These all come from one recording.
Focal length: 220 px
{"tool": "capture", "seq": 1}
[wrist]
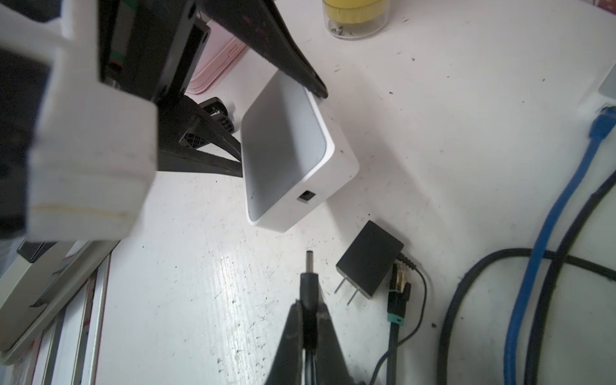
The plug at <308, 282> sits 0.09 meters from the camera.
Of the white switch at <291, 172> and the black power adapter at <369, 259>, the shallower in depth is the white switch.
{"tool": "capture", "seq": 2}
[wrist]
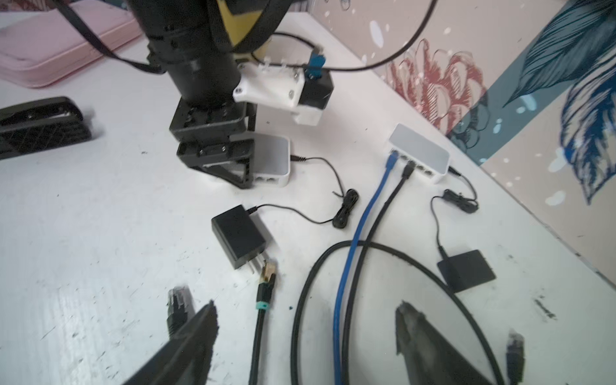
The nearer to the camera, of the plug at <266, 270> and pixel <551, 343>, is the plug at <266, 270>.
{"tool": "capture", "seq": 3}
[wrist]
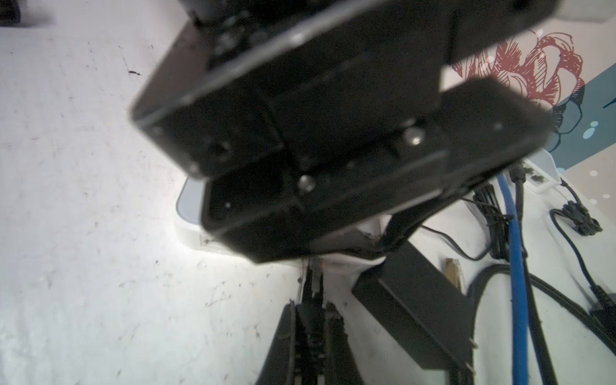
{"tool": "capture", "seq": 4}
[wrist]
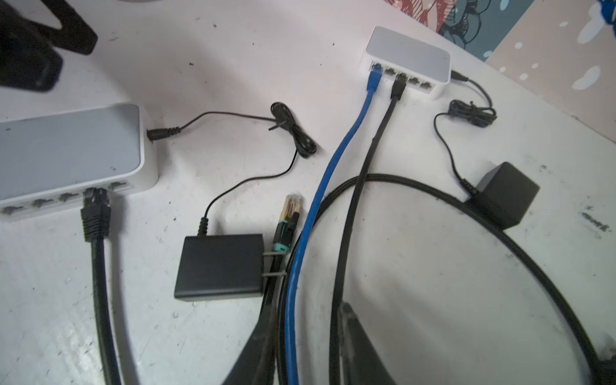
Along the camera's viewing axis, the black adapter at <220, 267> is 0.14 meters out.
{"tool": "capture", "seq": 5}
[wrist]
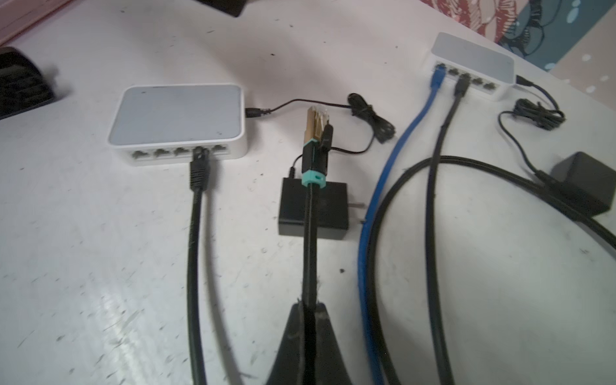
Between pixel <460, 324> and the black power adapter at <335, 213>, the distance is 0.11 meters.
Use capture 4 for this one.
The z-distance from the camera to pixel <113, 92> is 0.21 meters.
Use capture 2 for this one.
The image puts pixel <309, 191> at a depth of 0.30 meters.
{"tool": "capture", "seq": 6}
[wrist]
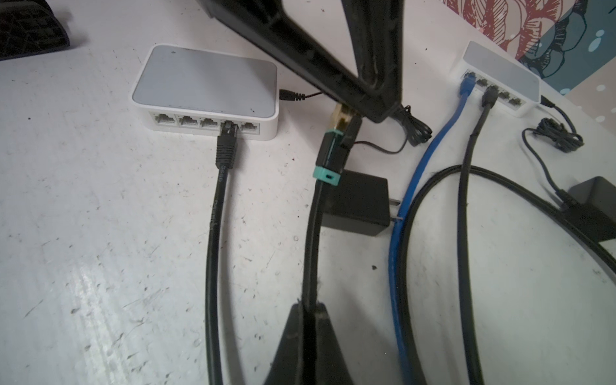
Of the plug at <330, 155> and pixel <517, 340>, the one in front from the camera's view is the plug at <330, 155>.
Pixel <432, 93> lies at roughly 0.26 meters from the camera.
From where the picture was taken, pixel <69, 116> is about 0.16 meters away.
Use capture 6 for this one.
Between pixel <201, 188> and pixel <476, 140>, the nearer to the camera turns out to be pixel <201, 188>.
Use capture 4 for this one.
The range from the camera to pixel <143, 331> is 0.14 meters.
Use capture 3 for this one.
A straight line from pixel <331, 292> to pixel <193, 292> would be 0.07 meters long.
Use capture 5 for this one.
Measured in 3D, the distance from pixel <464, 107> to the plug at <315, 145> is 0.24 meters.
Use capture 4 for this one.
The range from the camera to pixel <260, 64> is 0.25 meters.
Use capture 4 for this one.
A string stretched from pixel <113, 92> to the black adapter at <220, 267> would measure 0.20 meters.
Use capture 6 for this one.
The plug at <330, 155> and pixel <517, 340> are 0.18 meters apart.
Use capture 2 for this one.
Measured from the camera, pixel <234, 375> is 0.18 meters away.
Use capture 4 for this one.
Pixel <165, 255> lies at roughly 0.16 meters from the camera.
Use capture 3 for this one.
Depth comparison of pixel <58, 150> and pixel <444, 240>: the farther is pixel <444, 240>.
